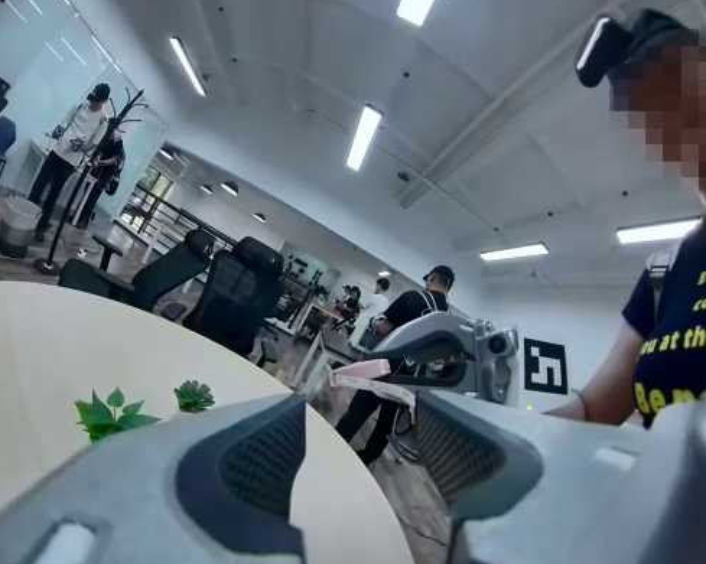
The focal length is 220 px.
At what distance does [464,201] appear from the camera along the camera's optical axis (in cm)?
324.1

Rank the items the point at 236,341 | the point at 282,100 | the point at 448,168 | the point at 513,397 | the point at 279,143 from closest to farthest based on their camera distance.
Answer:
the point at 513,397, the point at 236,341, the point at 448,168, the point at 282,100, the point at 279,143

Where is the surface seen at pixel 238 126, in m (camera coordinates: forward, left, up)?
(3.658, 2.341, 3.178)

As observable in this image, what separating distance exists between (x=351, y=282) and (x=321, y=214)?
158.9cm

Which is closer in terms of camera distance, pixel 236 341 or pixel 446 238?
pixel 236 341

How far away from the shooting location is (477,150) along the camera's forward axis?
215.2 cm

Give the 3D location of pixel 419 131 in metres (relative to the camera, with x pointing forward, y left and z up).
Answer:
(2.648, -0.908, 2.121)

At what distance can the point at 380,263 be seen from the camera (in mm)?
4464

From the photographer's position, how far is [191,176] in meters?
4.357

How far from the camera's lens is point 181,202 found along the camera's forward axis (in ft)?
14.386

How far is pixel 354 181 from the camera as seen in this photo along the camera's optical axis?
162.09 inches

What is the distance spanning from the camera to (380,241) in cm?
426.5

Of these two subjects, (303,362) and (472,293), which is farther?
(472,293)

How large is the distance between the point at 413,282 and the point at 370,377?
4430 millimetres

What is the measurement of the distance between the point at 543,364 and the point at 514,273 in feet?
16.017

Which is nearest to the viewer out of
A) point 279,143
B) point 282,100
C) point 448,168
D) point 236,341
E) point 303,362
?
point 236,341

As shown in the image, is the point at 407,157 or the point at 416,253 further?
the point at 416,253

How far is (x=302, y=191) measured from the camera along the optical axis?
13.076 ft

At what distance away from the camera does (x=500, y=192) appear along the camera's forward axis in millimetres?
2625

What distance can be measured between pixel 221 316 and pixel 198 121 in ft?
16.194

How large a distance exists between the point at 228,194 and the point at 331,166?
2.493 metres

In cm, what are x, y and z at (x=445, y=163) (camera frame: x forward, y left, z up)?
(275.8, -130.2, 170.8)

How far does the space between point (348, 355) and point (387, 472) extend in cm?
115.1
